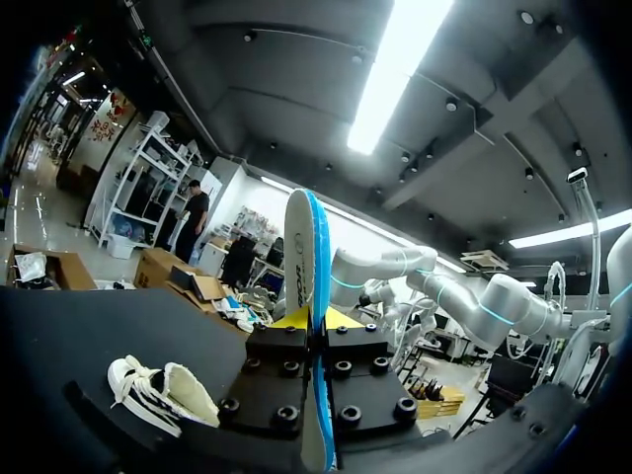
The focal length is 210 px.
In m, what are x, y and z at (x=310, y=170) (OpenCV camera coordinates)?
(-0.179, -1.443, 4.769)

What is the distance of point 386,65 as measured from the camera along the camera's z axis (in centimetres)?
106.7

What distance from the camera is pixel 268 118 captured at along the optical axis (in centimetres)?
369.5

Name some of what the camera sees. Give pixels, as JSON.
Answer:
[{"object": "insole", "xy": [308, 248]}, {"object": "shoe", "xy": [163, 390]}]

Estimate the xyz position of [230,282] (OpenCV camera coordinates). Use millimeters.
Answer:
(-1571, 920, 3440)

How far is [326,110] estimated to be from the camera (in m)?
2.92

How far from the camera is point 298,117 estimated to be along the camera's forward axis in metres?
3.34

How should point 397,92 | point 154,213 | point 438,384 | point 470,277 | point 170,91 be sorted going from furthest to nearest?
point 470,277 → point 154,213 → point 170,91 → point 438,384 → point 397,92

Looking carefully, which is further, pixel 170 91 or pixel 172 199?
pixel 172 199

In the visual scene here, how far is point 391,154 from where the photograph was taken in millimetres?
3256

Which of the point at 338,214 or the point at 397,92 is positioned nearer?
the point at 397,92

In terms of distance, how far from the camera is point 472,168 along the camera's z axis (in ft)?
8.33

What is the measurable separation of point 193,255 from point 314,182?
3.06m

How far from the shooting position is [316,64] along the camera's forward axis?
6.882 ft

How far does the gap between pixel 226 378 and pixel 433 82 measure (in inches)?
110.98

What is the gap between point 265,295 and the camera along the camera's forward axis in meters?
1.57

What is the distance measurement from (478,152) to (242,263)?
156.21 inches

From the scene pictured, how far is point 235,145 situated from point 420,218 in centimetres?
485.2
